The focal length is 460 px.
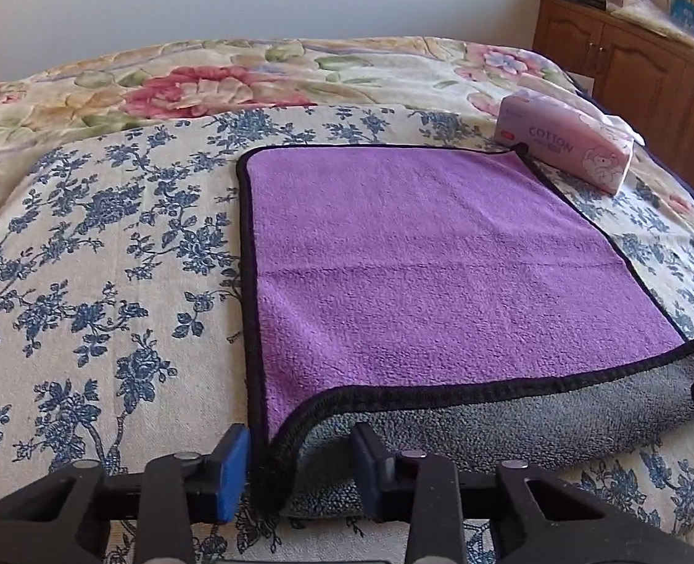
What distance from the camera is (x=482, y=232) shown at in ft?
1.061

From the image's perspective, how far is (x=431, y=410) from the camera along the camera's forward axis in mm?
172

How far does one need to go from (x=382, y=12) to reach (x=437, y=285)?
1610mm

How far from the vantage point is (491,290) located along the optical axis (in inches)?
10.80

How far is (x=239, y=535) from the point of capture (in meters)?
0.147

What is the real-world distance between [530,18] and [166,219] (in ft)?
6.388

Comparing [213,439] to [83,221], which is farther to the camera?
[83,221]

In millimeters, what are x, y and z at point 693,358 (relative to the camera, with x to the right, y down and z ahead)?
(219, 40, 224)

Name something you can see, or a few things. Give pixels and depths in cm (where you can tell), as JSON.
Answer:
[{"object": "blue-flowered cloth", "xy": [82, 283], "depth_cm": 24.7}, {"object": "purple towel", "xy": [422, 266], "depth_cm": 28.4}, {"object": "wooden cabinet", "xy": [669, 68]}, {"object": "pink tissue pack", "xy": [567, 143], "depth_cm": 44.6}]

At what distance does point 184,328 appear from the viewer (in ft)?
0.745

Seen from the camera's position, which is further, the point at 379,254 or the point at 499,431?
the point at 379,254

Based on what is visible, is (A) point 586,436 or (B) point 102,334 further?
(B) point 102,334

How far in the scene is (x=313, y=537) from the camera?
0.150 meters

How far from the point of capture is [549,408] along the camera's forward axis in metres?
0.188

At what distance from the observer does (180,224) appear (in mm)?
302

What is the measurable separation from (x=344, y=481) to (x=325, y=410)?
1.03 inches

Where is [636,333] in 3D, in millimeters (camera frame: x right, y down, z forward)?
(194, 29, 261)

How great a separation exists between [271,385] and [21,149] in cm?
48.3
